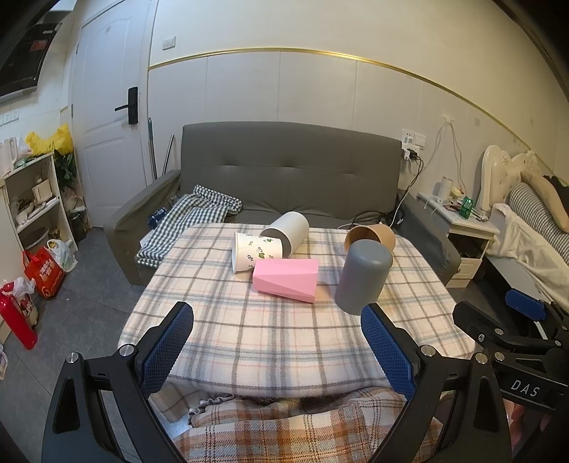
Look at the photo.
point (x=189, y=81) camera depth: 89.3 cm
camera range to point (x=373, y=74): 80.6 cm
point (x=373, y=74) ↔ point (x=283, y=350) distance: 126.2 cm
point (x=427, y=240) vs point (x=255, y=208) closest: point (x=427, y=240)
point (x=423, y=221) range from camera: 79.6 cm
